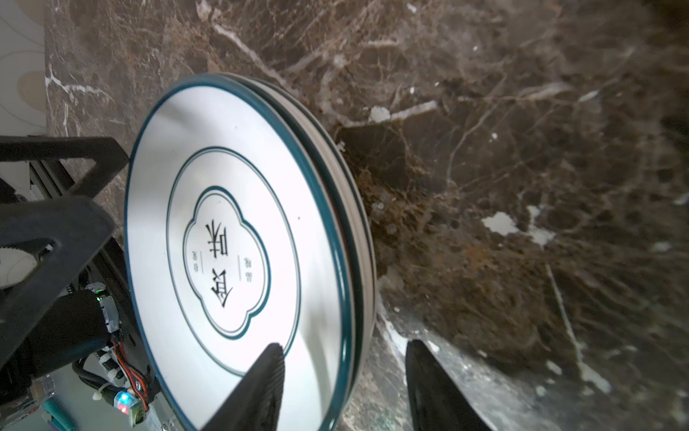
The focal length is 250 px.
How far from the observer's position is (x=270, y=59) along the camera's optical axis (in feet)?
0.440

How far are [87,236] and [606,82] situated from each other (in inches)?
7.13

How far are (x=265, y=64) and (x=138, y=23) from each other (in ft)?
0.472

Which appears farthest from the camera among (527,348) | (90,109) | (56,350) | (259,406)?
(90,109)

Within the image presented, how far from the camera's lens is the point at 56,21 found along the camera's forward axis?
271 mm

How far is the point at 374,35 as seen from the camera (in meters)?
0.105

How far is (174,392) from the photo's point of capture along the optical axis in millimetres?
162

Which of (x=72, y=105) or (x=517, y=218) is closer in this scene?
(x=517, y=218)

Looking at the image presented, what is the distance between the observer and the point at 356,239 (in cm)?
8.2

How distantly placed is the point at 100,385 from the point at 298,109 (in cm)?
38.1

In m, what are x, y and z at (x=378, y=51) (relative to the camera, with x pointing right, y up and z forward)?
(0.015, 0.066, 0.105)

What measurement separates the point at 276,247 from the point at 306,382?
2.10 inches

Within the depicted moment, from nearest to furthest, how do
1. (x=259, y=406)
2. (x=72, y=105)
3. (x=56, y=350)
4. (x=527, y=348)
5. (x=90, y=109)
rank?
(x=259, y=406)
(x=527, y=348)
(x=56, y=350)
(x=90, y=109)
(x=72, y=105)

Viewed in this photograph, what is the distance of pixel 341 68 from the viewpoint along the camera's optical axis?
0.114 m

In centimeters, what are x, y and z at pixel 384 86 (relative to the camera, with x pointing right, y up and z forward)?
(1.7, 5.2, 10.6)

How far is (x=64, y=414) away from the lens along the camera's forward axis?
468 mm

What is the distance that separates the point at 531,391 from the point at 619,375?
1.06 inches

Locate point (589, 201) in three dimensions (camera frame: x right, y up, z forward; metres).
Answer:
(0.079, 0.004, 0.078)

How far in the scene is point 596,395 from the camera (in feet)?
0.275

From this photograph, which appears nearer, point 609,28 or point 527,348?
point 609,28

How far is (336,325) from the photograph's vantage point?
3.27 inches

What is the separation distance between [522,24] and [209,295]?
185 mm

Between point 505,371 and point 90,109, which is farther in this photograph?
point 90,109
